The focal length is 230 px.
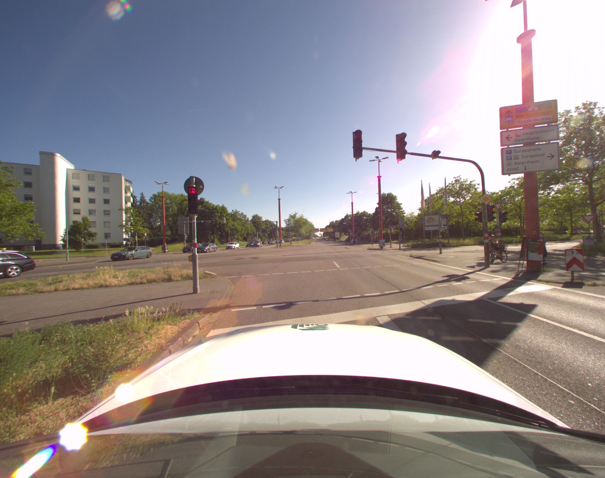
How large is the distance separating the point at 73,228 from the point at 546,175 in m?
72.8

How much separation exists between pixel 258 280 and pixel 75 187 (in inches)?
2743

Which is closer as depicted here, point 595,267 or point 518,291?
point 518,291

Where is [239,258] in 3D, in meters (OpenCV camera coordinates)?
(-5.67, 1.78, 19.09)

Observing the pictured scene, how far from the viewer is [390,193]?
66.7 meters

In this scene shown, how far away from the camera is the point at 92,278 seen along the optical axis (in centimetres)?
919

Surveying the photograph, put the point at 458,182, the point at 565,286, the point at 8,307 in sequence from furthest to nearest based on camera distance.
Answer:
the point at 458,182 > the point at 565,286 > the point at 8,307

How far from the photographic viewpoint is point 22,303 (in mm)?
6306

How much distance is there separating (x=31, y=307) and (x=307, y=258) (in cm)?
1441

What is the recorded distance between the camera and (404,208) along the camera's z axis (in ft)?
215

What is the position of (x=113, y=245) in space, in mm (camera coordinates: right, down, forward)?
(-44329, 1766, 51873)

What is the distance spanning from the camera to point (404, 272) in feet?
33.6

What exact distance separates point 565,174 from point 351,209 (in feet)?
117

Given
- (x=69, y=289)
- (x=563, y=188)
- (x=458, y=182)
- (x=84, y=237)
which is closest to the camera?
(x=69, y=289)

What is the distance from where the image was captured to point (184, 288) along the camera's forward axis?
7674 mm

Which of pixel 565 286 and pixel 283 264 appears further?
pixel 283 264

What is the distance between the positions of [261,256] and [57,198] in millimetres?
56693

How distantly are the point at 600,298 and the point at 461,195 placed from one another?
36.8 meters

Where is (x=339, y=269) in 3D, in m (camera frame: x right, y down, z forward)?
(1.65, 1.59, 11.54)

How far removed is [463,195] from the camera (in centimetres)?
3609

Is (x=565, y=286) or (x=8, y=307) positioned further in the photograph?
(x=565, y=286)

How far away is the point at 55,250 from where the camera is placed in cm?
4432

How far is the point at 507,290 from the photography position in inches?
251
